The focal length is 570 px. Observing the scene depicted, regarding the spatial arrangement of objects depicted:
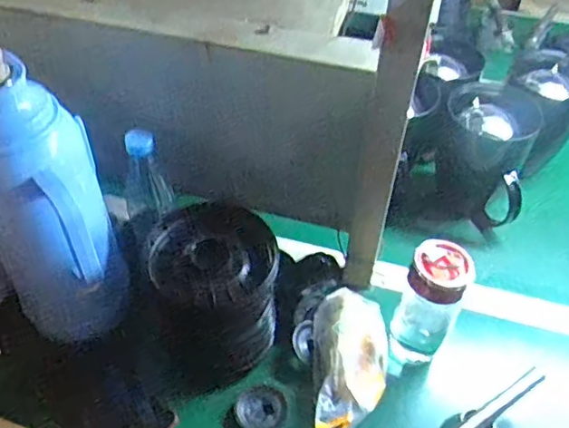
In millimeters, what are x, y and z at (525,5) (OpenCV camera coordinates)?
(686, -591, 1621)

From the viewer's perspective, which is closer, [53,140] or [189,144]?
[53,140]

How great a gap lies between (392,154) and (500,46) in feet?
2.261

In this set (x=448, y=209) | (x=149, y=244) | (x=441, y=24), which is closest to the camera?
(x=149, y=244)

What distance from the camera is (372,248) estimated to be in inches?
29.14

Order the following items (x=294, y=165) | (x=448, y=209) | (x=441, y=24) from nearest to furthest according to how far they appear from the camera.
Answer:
(x=294, y=165) < (x=448, y=209) < (x=441, y=24)

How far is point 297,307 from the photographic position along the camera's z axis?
0.742 metres

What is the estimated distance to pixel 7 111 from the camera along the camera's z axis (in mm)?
523

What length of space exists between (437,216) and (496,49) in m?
0.456

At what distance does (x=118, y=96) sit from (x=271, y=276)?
1.036 ft

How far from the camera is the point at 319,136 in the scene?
2.208ft

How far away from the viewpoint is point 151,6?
684 mm

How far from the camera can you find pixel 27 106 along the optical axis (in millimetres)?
532

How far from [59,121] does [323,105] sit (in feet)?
0.919

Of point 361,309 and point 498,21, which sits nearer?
point 361,309

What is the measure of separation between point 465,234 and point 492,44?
1.544 feet

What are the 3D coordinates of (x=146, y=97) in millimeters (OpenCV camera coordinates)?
(-176, -149, 729)

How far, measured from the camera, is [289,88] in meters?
0.648

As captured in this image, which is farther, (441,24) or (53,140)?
(441,24)

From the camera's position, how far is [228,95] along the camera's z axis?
27.38 inches

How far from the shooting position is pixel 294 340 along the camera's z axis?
71.2 centimetres

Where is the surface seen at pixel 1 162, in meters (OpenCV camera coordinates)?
(-0.270, -0.049, 0.545)

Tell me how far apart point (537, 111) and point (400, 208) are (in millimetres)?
267
